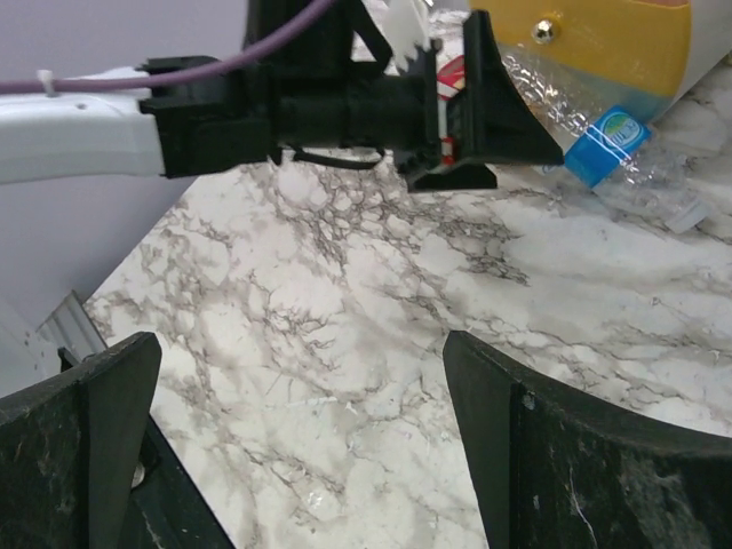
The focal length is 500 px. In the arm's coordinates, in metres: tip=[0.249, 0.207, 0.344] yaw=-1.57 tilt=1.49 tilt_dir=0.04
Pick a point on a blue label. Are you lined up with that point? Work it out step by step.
Blue label: at (615, 136)
Where the gripper would land if lowered straight down: (497, 510)
Error right in the image: about 0.169 m
Error up in the image: about 0.261 m
Image right, in the arm's axes = (cos(yaw), sin(yaw)) = (cos(-1.57), sin(-1.57)) = (0.001, -1.000)
Image up, in the arm's axes = (-sin(yaw), cos(yaw)) = (1.000, 0.001)
Move = error right * image right + error up * image up = 0.169 * (0.001, -1.000) + 0.261 * (1.000, 0.001) = (0.261, -0.169) m
Goal = tip + move = (0.249, 0.207) + (0.261, -0.169) = (0.510, 0.038) m
Distance to move = sqrt(0.261^2 + (-0.169)^2) = 0.311 m
Lined up (within 0.02 m)? 0.311 >= 0.02, so no
